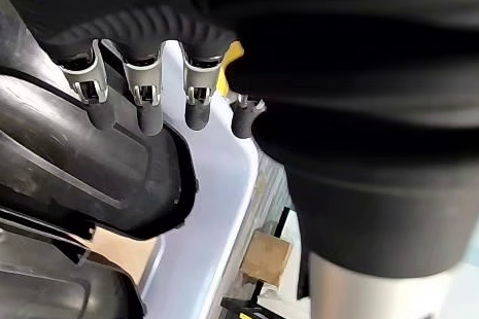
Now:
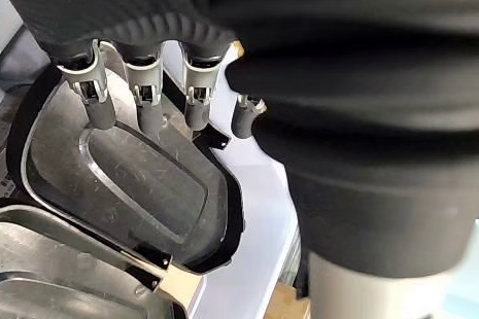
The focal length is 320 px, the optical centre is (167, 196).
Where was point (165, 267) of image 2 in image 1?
[90, 237]
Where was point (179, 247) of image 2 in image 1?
[121, 213]
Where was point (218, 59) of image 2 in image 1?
on the gripper
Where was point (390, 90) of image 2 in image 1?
on the gripper
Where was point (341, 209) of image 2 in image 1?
on the gripper
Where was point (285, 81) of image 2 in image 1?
on the gripper
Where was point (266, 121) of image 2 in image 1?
on the gripper
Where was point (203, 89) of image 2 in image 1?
on the gripper
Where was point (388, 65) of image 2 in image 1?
on the gripper
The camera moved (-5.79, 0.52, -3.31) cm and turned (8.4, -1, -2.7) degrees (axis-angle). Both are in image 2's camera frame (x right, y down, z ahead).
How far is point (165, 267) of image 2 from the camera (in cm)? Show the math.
Same point in image 1: (90, 237)
Lens distortion: small
Without the rotation = (90, 237) rotated by (-8.4, 1, 2.7) degrees = (91, 282)
Parallax in x = 91 - 165 = -74 px
Pixels from centre = 91 - 167 = -76 px
Depth = (focal length · move right - pixels from centre · move ahead) / parallax = (320 · (-5.79) - (-76) · (-3.31)) / (-74) = (-1852.8 - 251.56) / (-74) = -2104.36 / (-74) = 28.4 cm
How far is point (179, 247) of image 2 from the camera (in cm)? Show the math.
Same point in image 1: (121, 213)
Lens distortion: small
Without the rotation = (121, 213) rotated by (-8.4, 1, 2.7) degrees = (124, 259)
Parallax in x = 124 - 179 = -55 px
Pixels from centre = 124 - 167 = -43 px
Depth = (focal length · move right - pixels from centre · move ahead) / parallax = (320 · (-5.79) - (-43) · (-3.31)) / (-55) = (-1852.8 - 142.33) / (-55) = -1995.13 / (-55) = 36.3 cm
